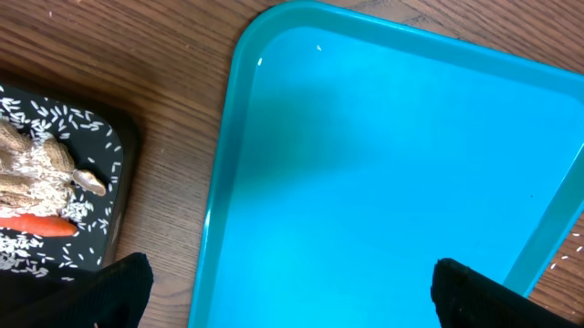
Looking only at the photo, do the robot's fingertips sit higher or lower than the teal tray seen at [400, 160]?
lower
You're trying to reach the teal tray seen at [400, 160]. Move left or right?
right
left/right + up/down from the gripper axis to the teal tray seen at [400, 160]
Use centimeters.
right: 8.7, down: 3.0
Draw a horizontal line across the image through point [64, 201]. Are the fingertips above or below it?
below
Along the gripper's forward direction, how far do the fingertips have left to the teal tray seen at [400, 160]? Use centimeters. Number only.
14.6
